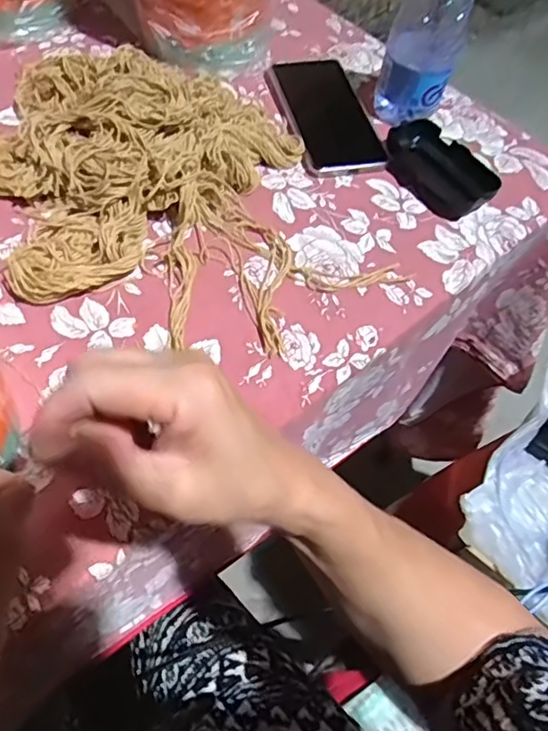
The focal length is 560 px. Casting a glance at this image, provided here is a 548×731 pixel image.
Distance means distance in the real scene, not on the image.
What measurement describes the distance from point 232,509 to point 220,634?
1.172 ft

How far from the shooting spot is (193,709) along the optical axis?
18.68 inches

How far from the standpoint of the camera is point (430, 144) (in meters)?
0.542

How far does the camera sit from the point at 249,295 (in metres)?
0.441

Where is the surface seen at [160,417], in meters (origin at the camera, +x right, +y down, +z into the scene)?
(-0.045, 0.021, 0.221)

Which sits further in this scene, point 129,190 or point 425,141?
point 425,141

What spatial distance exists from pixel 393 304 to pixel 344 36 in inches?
15.69

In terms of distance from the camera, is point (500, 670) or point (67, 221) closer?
point (500, 670)

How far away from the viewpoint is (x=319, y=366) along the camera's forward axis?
1.359 ft

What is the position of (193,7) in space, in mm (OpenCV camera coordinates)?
(-77, -343, 539)

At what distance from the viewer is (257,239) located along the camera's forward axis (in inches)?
18.58

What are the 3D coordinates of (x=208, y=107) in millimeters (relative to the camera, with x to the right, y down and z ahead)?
(-58, -227, 493)

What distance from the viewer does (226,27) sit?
56.8cm

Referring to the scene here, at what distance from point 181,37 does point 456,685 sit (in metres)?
0.601

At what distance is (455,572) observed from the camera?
33.2cm

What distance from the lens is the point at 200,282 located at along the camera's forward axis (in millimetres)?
440

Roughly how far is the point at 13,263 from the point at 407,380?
14.80 inches

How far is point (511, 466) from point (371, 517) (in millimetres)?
419

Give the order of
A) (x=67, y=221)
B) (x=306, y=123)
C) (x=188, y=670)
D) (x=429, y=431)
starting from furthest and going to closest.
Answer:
1. (x=429, y=431)
2. (x=306, y=123)
3. (x=188, y=670)
4. (x=67, y=221)

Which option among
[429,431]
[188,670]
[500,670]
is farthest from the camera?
[429,431]

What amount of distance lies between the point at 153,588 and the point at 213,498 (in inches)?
9.88

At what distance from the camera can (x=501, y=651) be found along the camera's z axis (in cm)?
31.4

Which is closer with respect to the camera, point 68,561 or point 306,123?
point 68,561
